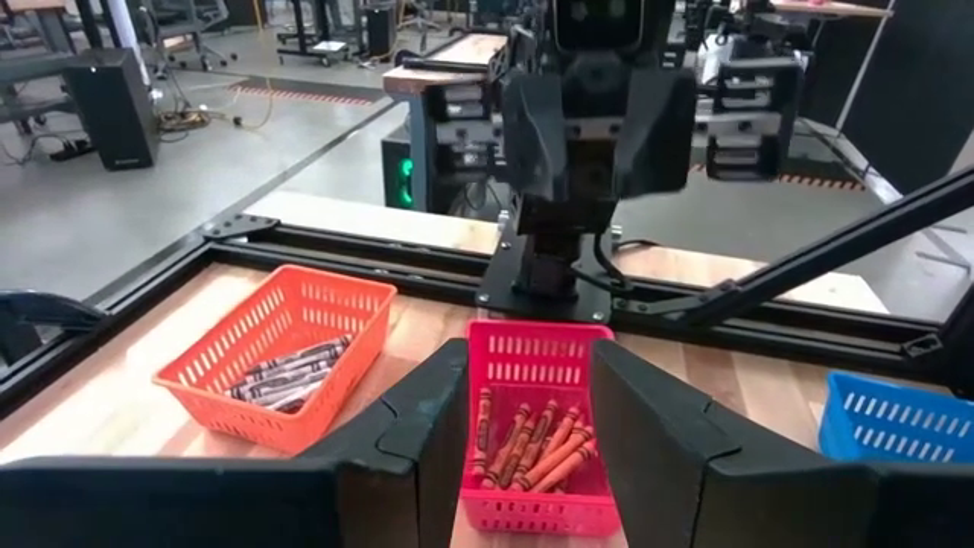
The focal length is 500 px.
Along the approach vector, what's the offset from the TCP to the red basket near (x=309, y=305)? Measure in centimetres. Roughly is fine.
Close to 31 cm.
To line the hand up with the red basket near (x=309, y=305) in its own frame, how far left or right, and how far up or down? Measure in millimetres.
The gripper should go 175 mm to the left and 120 mm down.
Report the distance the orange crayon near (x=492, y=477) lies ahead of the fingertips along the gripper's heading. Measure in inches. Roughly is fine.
Around 6 in to go.
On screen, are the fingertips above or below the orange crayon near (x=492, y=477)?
The fingertips appear above the orange crayon near (x=492, y=477) in the picture.
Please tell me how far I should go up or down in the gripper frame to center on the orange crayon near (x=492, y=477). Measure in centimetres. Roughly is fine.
Move the gripper 18 cm down.
